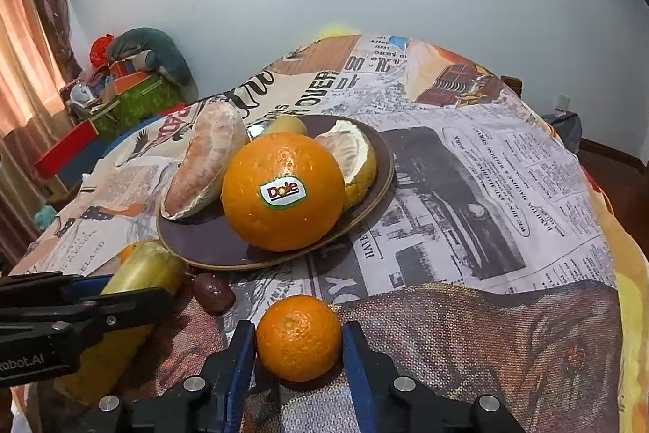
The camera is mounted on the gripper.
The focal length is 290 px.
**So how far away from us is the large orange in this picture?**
About 12.8 centimetres

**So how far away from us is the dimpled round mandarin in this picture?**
About 10.6 centimetres

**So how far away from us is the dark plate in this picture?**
About 19.6 centimetres

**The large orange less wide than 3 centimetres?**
No

